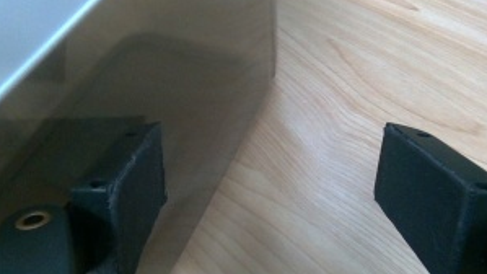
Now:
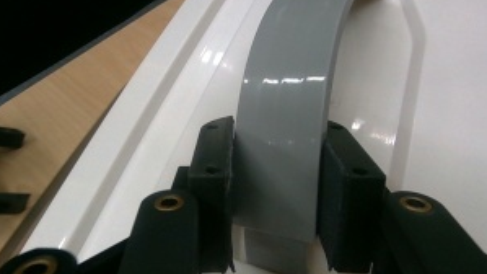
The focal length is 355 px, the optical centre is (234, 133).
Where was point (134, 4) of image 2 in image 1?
out of view
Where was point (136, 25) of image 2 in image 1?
out of view
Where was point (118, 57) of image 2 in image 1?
out of view
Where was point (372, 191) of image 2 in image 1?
on the gripper
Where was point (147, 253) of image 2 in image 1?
on the gripper
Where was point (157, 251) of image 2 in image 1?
on the gripper
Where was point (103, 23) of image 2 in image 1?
out of view
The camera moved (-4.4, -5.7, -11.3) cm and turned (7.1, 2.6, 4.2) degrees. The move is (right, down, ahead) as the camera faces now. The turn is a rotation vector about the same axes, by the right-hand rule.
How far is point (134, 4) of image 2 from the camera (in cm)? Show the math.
Same point in image 1: out of view, so can't triangulate
Depth: about 71.2 cm
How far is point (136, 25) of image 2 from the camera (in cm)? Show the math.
Same point in image 1: out of view, so can't triangulate
Depth: about 54.6 cm
